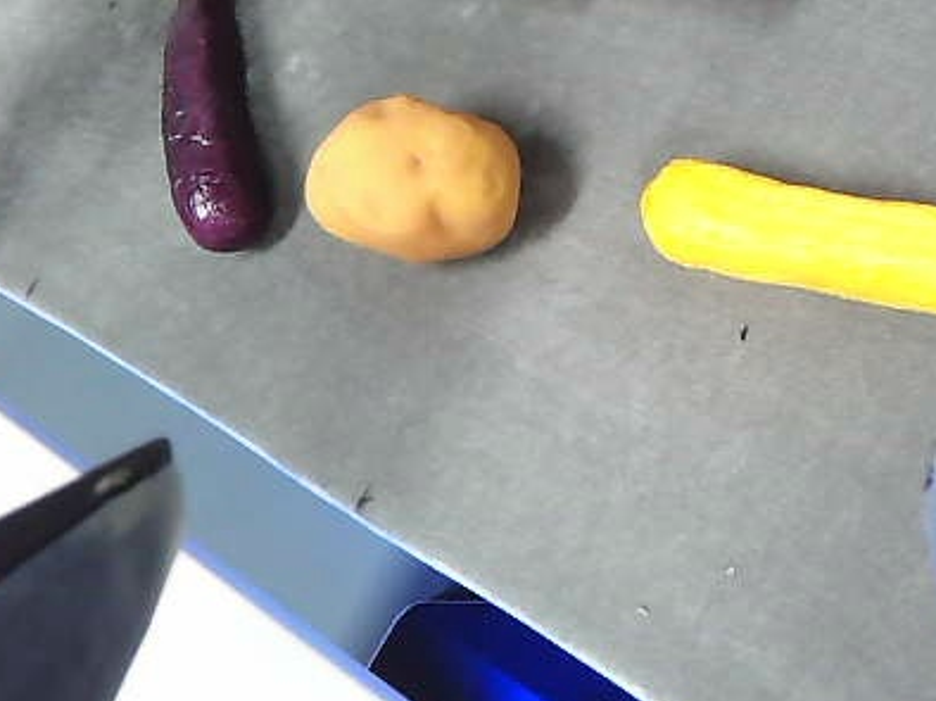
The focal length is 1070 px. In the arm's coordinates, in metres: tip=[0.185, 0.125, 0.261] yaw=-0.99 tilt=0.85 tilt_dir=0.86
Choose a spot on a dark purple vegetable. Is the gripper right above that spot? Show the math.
Dark purple vegetable: at (214, 120)
Spot straight below the gripper: (778, 649)
Error right in the picture ≈ -0.224 m
Error up in the picture ≈ 0.221 m
Picture right, in the arm's axes = (cos(yaw), sin(yaw)) = (cos(-0.99), sin(-0.99)) = (0.549, -0.836)
Picture up, in the arm's axes = (-sin(yaw), cos(yaw)) = (0.836, 0.549)
Move = error right * picture right + error up * picture up = -0.224 * (0.549, -0.836) + 0.221 * (0.836, 0.549) = (0.062, 0.309) m
New position = tip + move = (0.185, 0.125) + (0.062, 0.309) = (0.247, 0.434) m
Length of the move = sqrt(0.062^2 + 0.309^2) = 0.315 m
Lined up (within 0.02 m)? 0.315 >= 0.02, so no
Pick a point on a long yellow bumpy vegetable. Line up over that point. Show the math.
Long yellow bumpy vegetable: at (837, 236)
Spot straight below the gripper: (778, 649)
Error right in the picture ≈ 0.034 m
Error up in the picture ≈ 0.125 m
Picture right, in the arm's axes = (cos(yaw), sin(yaw)) = (cos(-0.99), sin(-0.99)) = (0.549, -0.836)
Picture up, in the arm's axes = (-sin(yaw), cos(yaw)) = (0.836, 0.549)
Move = error right * picture right + error up * picture up = 0.034 * (0.549, -0.836) + 0.125 * (0.836, 0.549) = (0.123, 0.040) m
New position = tip + move = (0.185, 0.125) + (0.123, 0.040) = (0.308, 0.165) m
Length of the move = sqrt(0.123^2 + 0.040^2) = 0.129 m
Lined up before the move (within 0.02 m)? 0.129 >= 0.02, so no
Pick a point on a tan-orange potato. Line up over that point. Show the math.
Tan-orange potato: at (412, 177)
Spot straight below the gripper: (778, 649)
Error right in the picture ≈ -0.116 m
Error up in the picture ≈ 0.164 m
Picture right, in the arm's axes = (cos(yaw), sin(yaw)) = (cos(-0.99), sin(-0.99)) = (0.549, -0.836)
Picture up, in the arm's axes = (-sin(yaw), cos(yaw)) = (0.836, 0.549)
Move = error right * picture right + error up * picture up = -0.116 * (0.549, -0.836) + 0.164 * (0.836, 0.549) = (0.073, 0.187) m
New position = tip + move = (0.185, 0.125) + (0.073, 0.187) = (0.258, 0.312) m
Length of the move = sqrt(0.073^2 + 0.187^2) = 0.201 m
Lined up before the move (within 0.02 m)? 0.201 >= 0.02, so no
